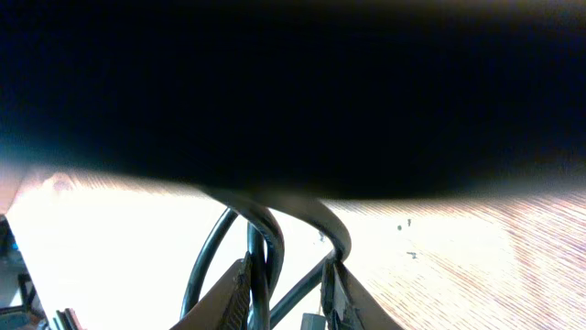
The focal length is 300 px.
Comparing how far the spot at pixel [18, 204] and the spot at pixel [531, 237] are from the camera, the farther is the spot at pixel [18, 204].
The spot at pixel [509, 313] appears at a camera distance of 215 millimetres.
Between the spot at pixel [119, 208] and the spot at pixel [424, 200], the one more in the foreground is the spot at pixel [424, 200].
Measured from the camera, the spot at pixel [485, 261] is 228 millimetres away.
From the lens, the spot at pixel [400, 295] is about 253 millimetres away.
